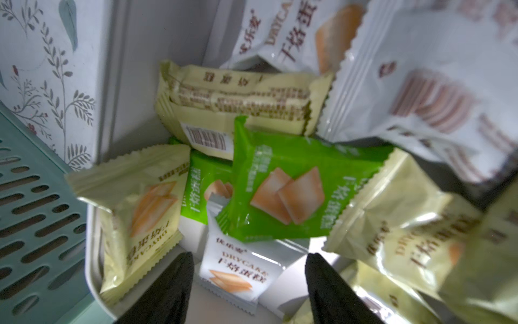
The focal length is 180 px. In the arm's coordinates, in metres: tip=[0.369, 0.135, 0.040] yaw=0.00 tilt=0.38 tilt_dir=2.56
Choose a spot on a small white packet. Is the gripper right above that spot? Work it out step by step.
Small white packet: at (238, 269)
Going straight down, the gripper lands at: (252, 261)
Error right in the image ≈ -0.010 m
Error up in the image ≈ -0.010 m
Image right, in the arm's axes = (cos(yaw), sin(yaw)) = (cos(0.00), sin(0.00)) = (1.000, 0.000)
Image up, in the arm's axes = (-sin(yaw), cos(yaw)) = (0.000, 1.000)
Move = error right · image right + error up · image up = -0.010 · (1.000, 0.000) + (-0.010) · (0.000, 1.000) = (-0.010, -0.010) m
New position = tip + move = (0.369, 0.135) + (-0.010, -0.010) = (0.359, 0.125) m
Length of the move = √((-0.010)² + (-0.010)²) = 0.014 m
Lined up (within 0.02 m)? 0.014 < 0.02, so yes
